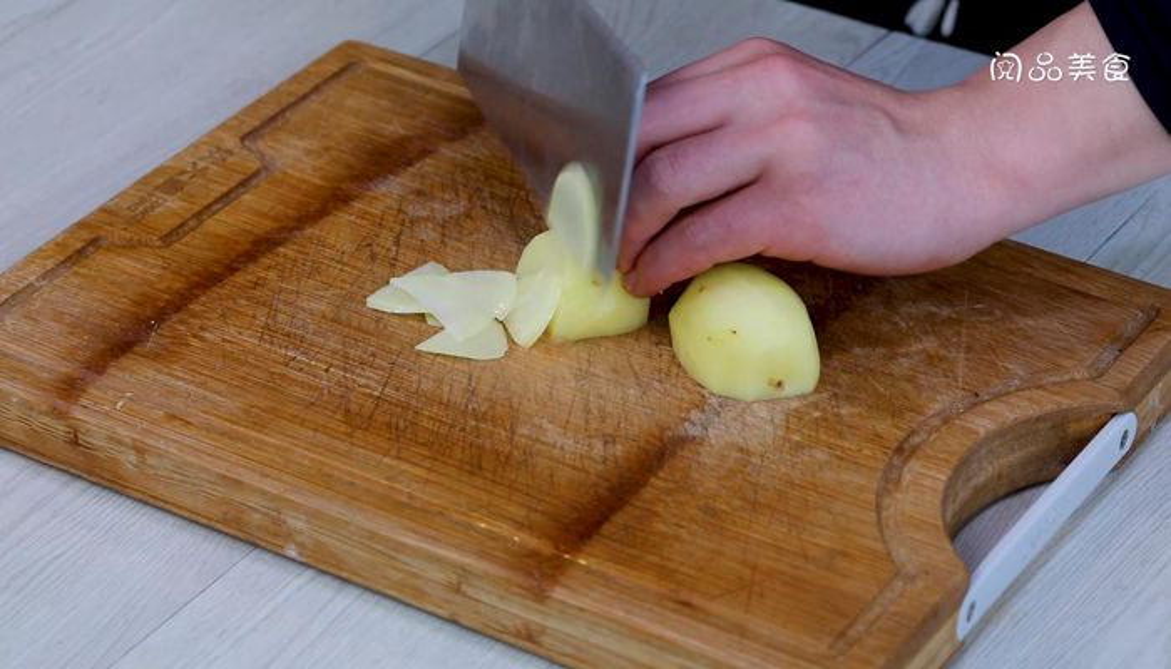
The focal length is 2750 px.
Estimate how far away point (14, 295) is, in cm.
102.1
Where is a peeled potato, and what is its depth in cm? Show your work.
Position in the image: (745, 335)
Edges: (683, 293), (817, 382)
Apparent size = sqrt((817 - 683)^2 + (382 - 293)^2) = 161 px
Real size ≈ 5.7 cm
Depth = focal length * real size / apparent size = 2750 * 5.7 / 161 = 97.4 cm
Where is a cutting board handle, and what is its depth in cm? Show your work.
Position in the image: (1044, 520)
Edges: (956, 633), (1135, 415)
Apparent size = sqrt((1135 - 956)^2 + (633 - 415)^2) = 282 px
Real size ≈ 9.7 cm
Depth = focal length * real size / apparent size = 2750 * 9.7 / 282 = 94.6 cm
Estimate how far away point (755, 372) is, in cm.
97.9
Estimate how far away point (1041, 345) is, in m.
1.020
